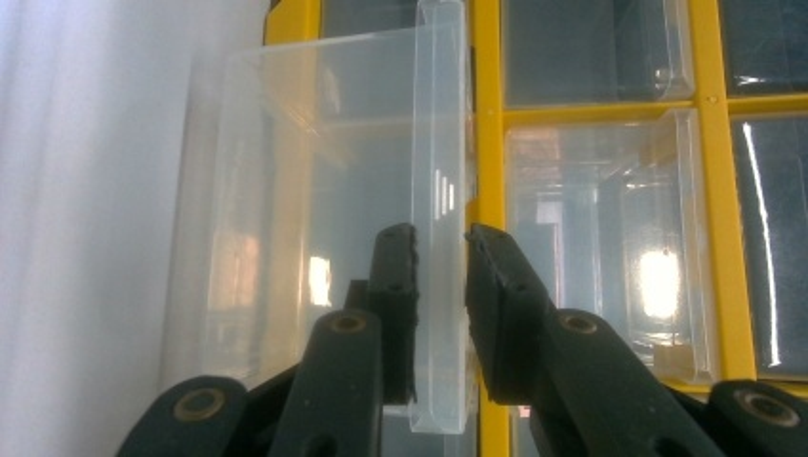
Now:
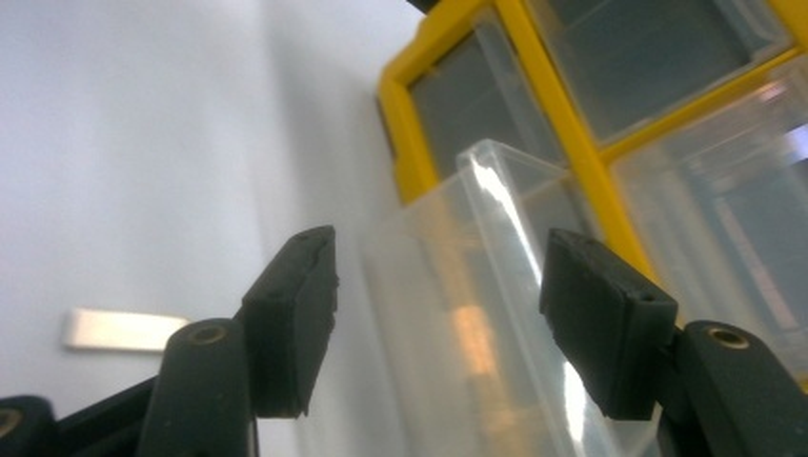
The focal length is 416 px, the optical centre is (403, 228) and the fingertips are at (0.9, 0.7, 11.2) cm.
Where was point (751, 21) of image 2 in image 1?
[676, 59]
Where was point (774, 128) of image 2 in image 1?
[648, 159]
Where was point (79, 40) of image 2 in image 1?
out of view
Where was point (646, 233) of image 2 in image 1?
[514, 208]
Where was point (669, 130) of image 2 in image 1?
[570, 122]
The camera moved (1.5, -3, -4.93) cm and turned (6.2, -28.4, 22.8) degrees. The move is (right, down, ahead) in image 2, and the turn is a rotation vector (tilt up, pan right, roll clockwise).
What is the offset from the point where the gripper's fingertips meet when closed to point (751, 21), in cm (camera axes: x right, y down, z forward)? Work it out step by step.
Same point in image 1: (676, 59)
Lens distortion: small
With the camera's turn undone = (676, 59) rotated by (-6.2, 28.4, -22.8) degrees = (947, -164)
Disparity in x = 947 - 751 = 196 px
Pixels from centre = 947 - 403 = 544 px
Depth = (focal length * move right - pixels from centre * move ahead) / disparity = (416 * 1.5 - 544 * (-4.93)) / 196 = (624 - (-2681.92)) / 196 = 3305.92 / 196 = 16.9 cm
Right of the camera: about 14.3 cm
Down from the camera: about -8.4 cm
From the fingertips = (right, down, depth) - fingertips = (14.3, -8.4, 16.9) - (0.9, 0.7, 11.2) = (13.4, -9.1, 5.7) cm
Would closing now pinch that exact spot? no
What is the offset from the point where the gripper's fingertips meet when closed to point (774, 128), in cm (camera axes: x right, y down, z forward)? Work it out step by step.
Same point in image 1: (648, 159)
Lens distortion: small
With the camera's turn undone = (648, 159) rotated by (-6.2, 28.4, -22.8) degrees = (980, -16)
Disparity in x = 980 - 774 = 206 px
Pixels from centre = 980 - 403 = 577 px
Depth = (focal length * move right - pixels from centre * move ahead) / disparity = (416 * 1.5 - 577 * (-4.93)) / 206 = (624 - (-2844.61)) / 206 = 3468.61 / 206 = 16.8 cm
Right of the camera: about 15.2 cm
Down from the camera: about -4.1 cm
From the fingertips = (right, down, depth) - fingertips = (15.2, -4.1, 16.8) - (0.9, 0.7, 11.2) = (14.3, -4.8, 5.6) cm
Would closing now pinch that exact spot? no
